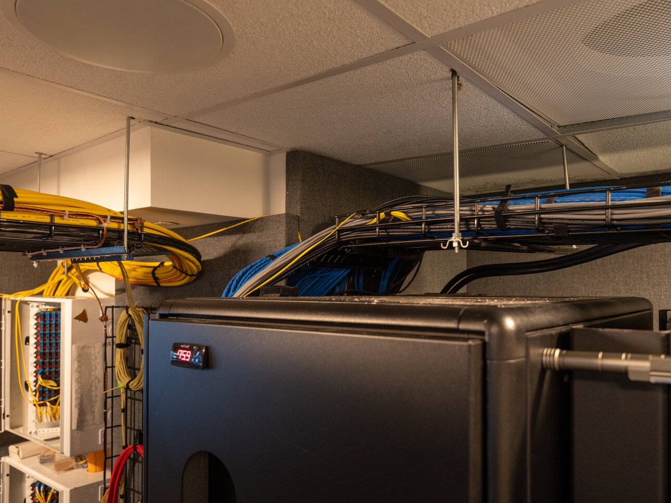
<question>1.3m: is point column 203, row 367 farther than that from the camera?
[A] No
[B] Yes</question>
<answer>[A]</answer>
<question>Say whether the metal mesh panel near column 495, row 168 is located less than 3m from the camera that shot this.
[A] No
[B] Yes</question>
<answer>[B]</answer>
<question>Estimate the distance between the camera and point column 360, row 360.
[A] 0.34m
[B] 0.69m</question>
<answer>[B]</answer>
<question>Point column 250, row 366 and the drop ceiling tile near column 374, row 113: how much farther off is the second one?
[A] 0.34m
[B] 1.30m
[C] 0.67m
[D] 0.17m</question>
<answer>[C]</answer>
<question>What's the depth of point column 36, row 226 in this frame?
[A] 0.79m
[B] 1.35m</question>
<answer>[B]</answer>
<question>The threaded ceiling rod near column 127, row 180 is how far from the drop ceiling tile near column 374, row 113?
[A] 0.95m
[B] 0.59m</question>
<answer>[B]</answer>
